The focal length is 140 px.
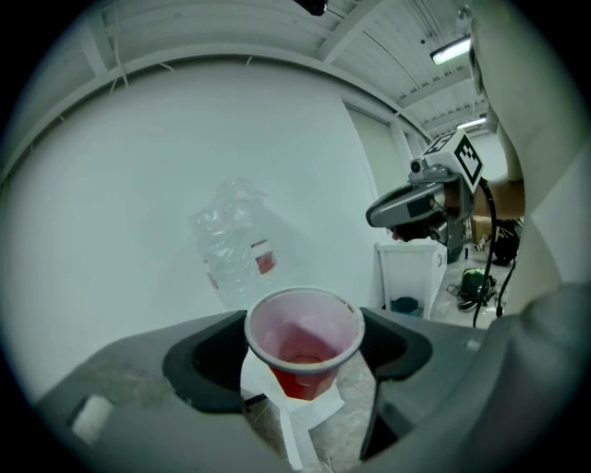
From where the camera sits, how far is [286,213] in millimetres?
859

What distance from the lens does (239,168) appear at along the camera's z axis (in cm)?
73.6

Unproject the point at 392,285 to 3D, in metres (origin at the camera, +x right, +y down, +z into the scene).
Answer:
(0.910, 0.443, 1.167)

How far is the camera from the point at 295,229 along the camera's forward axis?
0.883 metres

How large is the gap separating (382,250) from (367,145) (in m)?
1.333

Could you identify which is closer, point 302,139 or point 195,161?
point 195,161

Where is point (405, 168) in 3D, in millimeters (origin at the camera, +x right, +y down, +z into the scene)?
(1798, -1200, 1856)

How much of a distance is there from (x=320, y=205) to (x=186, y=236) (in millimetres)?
856

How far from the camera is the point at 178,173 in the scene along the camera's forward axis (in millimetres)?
588

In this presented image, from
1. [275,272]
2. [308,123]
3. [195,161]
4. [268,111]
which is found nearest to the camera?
[275,272]

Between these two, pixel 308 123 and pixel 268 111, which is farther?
pixel 308 123

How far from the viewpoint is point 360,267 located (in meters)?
1.131

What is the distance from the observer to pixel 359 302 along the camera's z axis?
1.126m

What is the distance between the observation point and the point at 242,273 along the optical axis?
0.405m

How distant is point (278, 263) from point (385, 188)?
5.349 ft

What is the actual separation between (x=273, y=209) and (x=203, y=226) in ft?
1.630

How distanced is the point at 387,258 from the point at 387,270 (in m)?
0.122

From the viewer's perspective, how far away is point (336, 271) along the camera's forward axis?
3.332 ft

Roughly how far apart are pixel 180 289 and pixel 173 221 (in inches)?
14.53

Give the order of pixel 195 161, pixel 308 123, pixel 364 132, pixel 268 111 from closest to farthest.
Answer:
pixel 195 161
pixel 268 111
pixel 308 123
pixel 364 132

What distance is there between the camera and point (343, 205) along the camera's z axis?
1.063m

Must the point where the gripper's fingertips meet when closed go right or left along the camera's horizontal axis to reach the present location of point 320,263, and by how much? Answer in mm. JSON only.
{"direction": "right", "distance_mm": 144}

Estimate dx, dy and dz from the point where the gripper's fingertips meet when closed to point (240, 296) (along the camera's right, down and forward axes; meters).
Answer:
(-0.193, 0.126, 0.292)

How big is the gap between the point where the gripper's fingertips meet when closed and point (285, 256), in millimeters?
750

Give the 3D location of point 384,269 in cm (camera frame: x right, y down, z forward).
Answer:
(82.3, 28.8, 120.4)

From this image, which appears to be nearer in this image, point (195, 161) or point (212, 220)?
point (212, 220)

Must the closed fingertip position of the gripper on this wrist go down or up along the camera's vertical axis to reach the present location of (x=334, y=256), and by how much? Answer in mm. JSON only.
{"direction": "down", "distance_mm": 72}
